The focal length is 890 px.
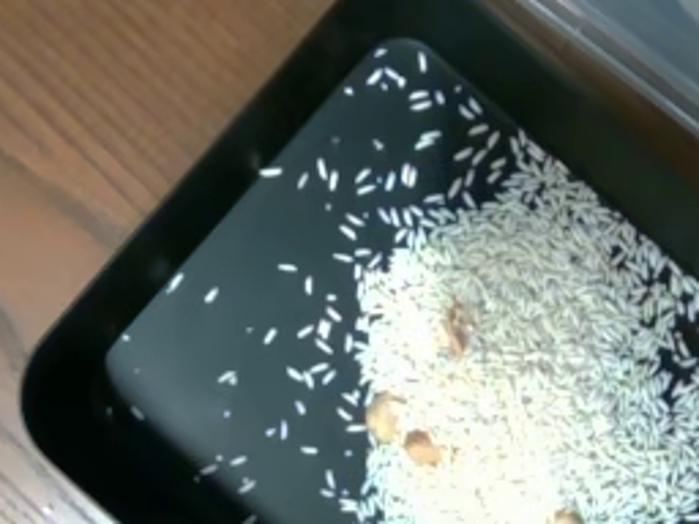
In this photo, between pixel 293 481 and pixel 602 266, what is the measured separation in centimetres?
12.7

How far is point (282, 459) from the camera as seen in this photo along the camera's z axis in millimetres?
300

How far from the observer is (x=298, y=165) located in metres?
0.303

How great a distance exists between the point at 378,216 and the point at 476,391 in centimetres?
6.7

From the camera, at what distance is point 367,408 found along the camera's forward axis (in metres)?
0.298

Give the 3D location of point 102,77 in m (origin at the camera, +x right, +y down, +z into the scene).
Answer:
(-0.086, -0.064, 0.309)

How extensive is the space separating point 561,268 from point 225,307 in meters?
0.114

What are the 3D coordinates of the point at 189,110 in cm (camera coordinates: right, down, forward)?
(-5.5, -5.2, 30.8)

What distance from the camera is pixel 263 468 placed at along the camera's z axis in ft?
0.984

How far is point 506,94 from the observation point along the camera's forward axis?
29.8cm

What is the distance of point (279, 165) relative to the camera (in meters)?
0.304

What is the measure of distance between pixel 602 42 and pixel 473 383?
0.401 feet

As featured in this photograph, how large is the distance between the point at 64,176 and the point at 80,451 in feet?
0.311

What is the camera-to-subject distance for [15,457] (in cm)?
30.5

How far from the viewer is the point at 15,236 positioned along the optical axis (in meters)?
0.308

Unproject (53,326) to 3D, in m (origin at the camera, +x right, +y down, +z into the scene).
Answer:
(-0.094, 0.020, 0.279)

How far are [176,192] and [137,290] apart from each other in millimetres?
37

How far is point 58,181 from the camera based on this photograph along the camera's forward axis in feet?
1.012
